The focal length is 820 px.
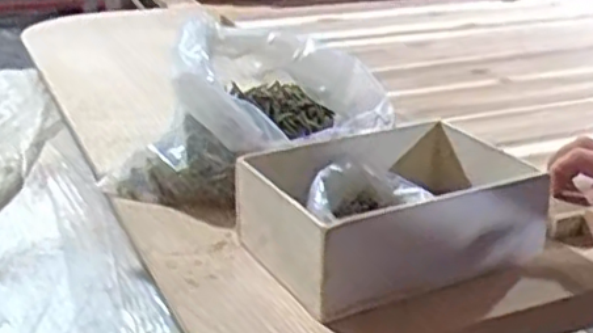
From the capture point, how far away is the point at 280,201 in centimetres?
56.0

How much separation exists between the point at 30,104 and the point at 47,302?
52.2 cm

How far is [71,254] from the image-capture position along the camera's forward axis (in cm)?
73.2

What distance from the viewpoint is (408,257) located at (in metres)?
0.550

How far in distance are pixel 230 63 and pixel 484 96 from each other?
0.326m

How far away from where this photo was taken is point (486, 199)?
22.47 inches

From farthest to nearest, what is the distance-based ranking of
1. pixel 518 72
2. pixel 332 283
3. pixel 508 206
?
pixel 518 72 > pixel 508 206 > pixel 332 283

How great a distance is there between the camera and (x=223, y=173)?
2.251 ft

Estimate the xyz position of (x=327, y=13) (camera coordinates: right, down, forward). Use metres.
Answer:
(0.055, -0.271, 1.451)

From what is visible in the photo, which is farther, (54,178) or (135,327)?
(54,178)

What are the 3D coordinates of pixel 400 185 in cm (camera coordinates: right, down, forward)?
(8.2, 1.5, 64.2)

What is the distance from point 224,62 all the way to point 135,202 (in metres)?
0.172

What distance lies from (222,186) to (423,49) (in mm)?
603

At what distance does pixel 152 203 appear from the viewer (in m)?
0.691

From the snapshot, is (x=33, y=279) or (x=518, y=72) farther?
(x=518, y=72)

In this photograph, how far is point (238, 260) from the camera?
0.611 metres

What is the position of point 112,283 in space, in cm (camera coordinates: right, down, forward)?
(-15.5, 9.9, 69.5)

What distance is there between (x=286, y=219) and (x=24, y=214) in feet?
1.231

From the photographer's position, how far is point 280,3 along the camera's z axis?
1493mm

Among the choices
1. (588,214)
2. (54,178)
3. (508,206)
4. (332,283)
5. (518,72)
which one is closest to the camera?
(332,283)

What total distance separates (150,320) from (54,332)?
0.072 meters

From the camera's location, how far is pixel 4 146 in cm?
98.7

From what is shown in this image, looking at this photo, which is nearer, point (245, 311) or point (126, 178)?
point (245, 311)
